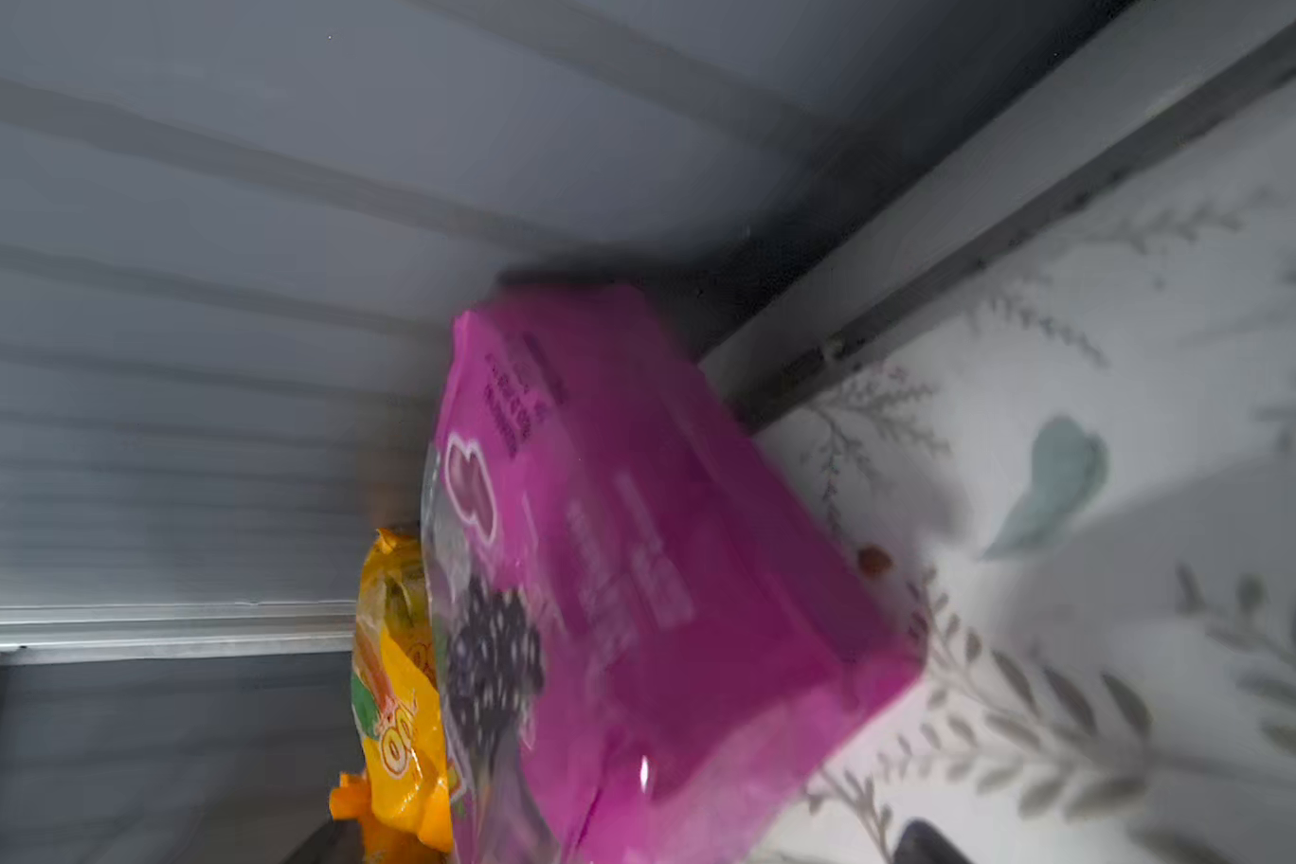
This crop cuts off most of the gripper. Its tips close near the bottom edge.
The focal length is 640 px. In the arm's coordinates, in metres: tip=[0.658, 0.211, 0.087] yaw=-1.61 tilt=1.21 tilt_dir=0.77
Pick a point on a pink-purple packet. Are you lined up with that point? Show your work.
Pink-purple packet: pixel (669, 649)
Where the gripper would land if lowered straight down: (916, 804)
Gap right in the picture ≈ -0.002 m
Gap up in the picture ≈ 0.028 m
Picture right, in the arm's axes = (cos(yaw), sin(yaw)) = (cos(-1.61), sin(-1.61)) = (-0.039, -0.999)
Picture up, in the arm's axes = (-sin(yaw), cos(yaw)) = (0.999, -0.039)
Move = gap right × picture right + gap up × picture up = -0.002 × (-0.039, -0.999) + 0.028 × (0.999, -0.039) = (0.028, 0.001) m
New position = tip + move = (0.658, 0.211) + (0.028, 0.001) = (0.686, 0.212) m
Length of the move = √(0.028² + 0.001²) = 0.028 m
Lined up (within 0.02 m)? 0.028 ≥ 0.02, so no
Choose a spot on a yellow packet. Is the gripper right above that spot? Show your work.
Yellow packet: pixel (390, 660)
Where the gripper would land if lowered straight down: (916, 804)
Gap right in the picture ≈ -0.327 m
Gap up in the picture ≈ 0.026 m
Picture right, in the arm's axes = (cos(yaw), sin(yaw)) = (cos(-1.61), sin(-1.61)) = (-0.039, -0.999)
Picture up, in the arm's axes = (-sin(yaw), cos(yaw)) = (0.999, -0.039)
Move = gap right × picture right + gap up × picture up = -0.327 × (-0.039, -0.999) + 0.026 × (0.999, -0.039) = (0.039, 0.326) m
New position = tip + move = (0.658, 0.211) + (0.039, 0.326) = (0.697, 0.537) m
Length of the move = √(0.039² + 0.326²) = 0.328 m
Lined up (within 0.02 m)? 0.328 ≥ 0.02, so no
